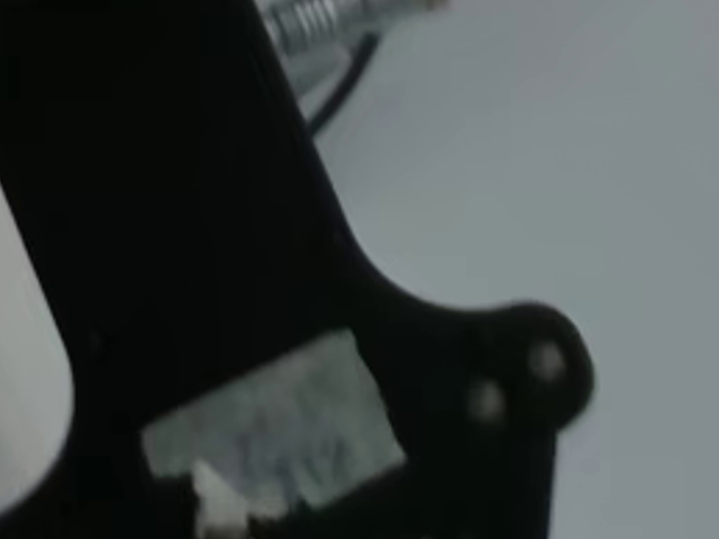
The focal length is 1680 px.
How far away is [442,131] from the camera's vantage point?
31.61 inches

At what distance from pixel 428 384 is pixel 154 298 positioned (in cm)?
3.6

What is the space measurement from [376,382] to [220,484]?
24 mm

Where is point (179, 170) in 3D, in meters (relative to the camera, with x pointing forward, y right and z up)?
(0.213, -0.023, 0.013)

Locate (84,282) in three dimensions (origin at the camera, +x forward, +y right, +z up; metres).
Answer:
(0.212, -0.035, -0.002)

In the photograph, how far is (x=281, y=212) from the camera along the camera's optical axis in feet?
0.697

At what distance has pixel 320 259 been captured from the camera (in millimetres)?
212

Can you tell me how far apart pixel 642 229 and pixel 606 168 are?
0.035 m

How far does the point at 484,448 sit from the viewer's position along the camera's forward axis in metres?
0.214

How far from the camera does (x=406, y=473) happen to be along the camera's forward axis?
0.700ft

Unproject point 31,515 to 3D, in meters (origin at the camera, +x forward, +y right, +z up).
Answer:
(0.210, -0.041, -0.031)

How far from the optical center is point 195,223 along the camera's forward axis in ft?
0.697

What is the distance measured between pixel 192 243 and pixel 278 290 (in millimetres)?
12

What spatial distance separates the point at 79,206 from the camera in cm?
21.3

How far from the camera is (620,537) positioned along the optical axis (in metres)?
0.716

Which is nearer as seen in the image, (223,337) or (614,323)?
(223,337)

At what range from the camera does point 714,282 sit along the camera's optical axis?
73.4 centimetres

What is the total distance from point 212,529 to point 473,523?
33mm

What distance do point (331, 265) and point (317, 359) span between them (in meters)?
0.012

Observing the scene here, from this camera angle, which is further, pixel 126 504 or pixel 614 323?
pixel 614 323
